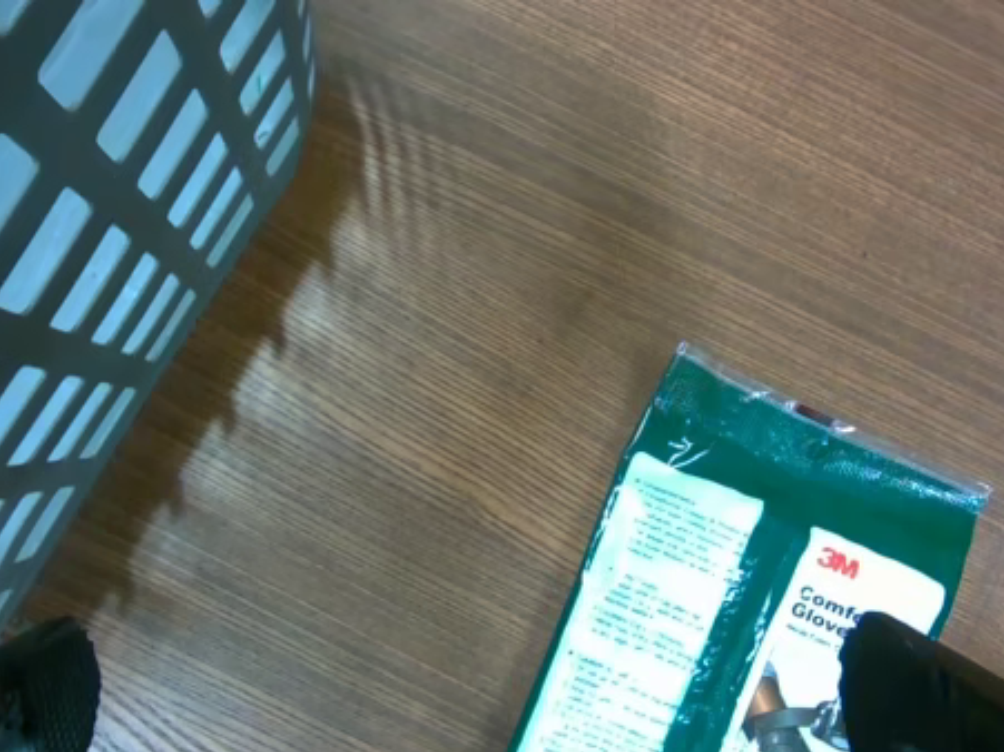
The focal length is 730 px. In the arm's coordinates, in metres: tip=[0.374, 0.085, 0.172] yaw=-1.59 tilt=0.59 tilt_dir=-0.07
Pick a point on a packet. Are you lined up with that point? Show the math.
Packet: pixel (780, 530)
Where the gripper would land: (454, 555)
Offset right in the picture: about 0.122 m
Offset up in the picture: about 0.011 m
Picture right, in the arm's axes = (cos(yaw), sin(yaw)) = (cos(-1.59), sin(-1.59)) = (-0.019, -1.000)
Picture up, in the arm's axes = (-sin(yaw), cos(yaw)) = (1.000, -0.019)
Move = offset right * picture right + offset up * picture up = 0.122 * (-0.019, -1.000) + 0.011 * (1.000, -0.019) = (0.009, -0.122) m
Target = tip + move = (0.374, 0.085) + (0.009, -0.122) = (0.383, -0.037) m
Distance to move = sqrt(0.009^2 + (-0.122)^2) = 0.122 m
Lined up (within 0.02 m)? 0.122 >= 0.02, so no
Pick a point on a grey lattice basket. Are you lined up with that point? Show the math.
Grey lattice basket: pixel (30, 152)
Where the gripper would land: (454, 555)
Offset right in the picture: about -0.075 m
Offset up in the picture: about 0.079 m
Picture right, in the arm's axes = (cos(yaw), sin(yaw)) = (cos(-1.59), sin(-1.59)) = (-0.019, -1.000)
Picture up, in the arm's axes = (-sin(yaw), cos(yaw)) = (1.000, -0.019)
Move = offset right * picture right + offset up * picture up = -0.075 * (-0.019, -1.000) + 0.079 * (1.000, -0.019) = (0.080, 0.073) m
Target = tip + move = (0.374, 0.085) + (0.080, 0.073) = (0.454, 0.158) m
Distance to move = sqrt(0.080^2 + 0.073^2) = 0.108 m
Lined up (within 0.02 m)? 0.108 >= 0.02, so no
